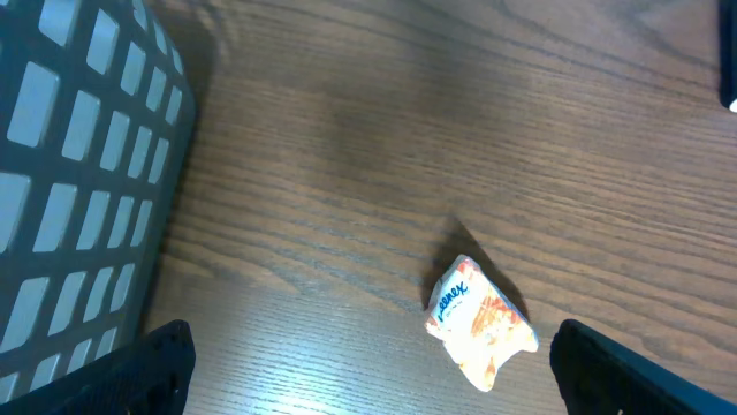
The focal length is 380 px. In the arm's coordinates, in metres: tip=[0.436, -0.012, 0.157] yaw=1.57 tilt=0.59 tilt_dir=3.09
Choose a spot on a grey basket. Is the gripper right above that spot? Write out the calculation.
Grey basket: at (98, 102)
Going straight down, the gripper lands at: (361, 289)
Offset right in the picture ≈ -0.109 m
Offset up in the picture ≈ 0.082 m
Picture right, in the arm's axes = (cos(yaw), sin(yaw)) = (cos(1.57), sin(1.57)) = (0.001, 1.000)
Picture up, in the arm's axes = (-sin(yaw), cos(yaw)) = (-1.000, 0.001)
Move = offset right × picture right + offset up × picture up = -0.109 × (0.001, 1.000) + 0.082 × (-1.000, 0.001) = (-0.082, -0.109) m
Target = tip + move = (0.436, -0.012) + (-0.082, -0.109) = (0.354, -0.121) m
Distance to move = √((-0.082)² + (-0.109)²) = 0.136 m
Lined up (within 0.02 m)? 0.136 ≥ 0.02, so no
